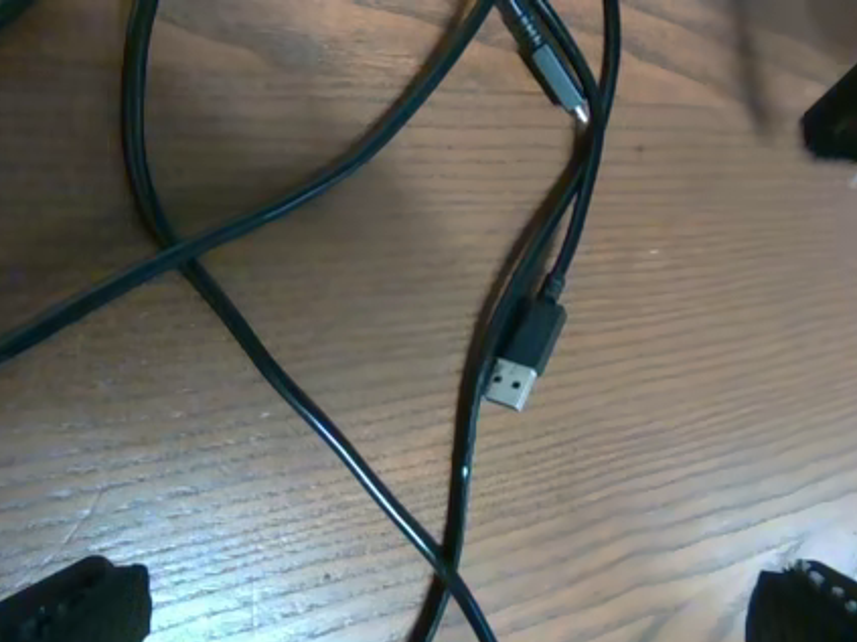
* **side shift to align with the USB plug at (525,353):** right: 22 millimeters
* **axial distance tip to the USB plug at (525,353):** 102 millimeters
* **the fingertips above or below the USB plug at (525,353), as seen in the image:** below
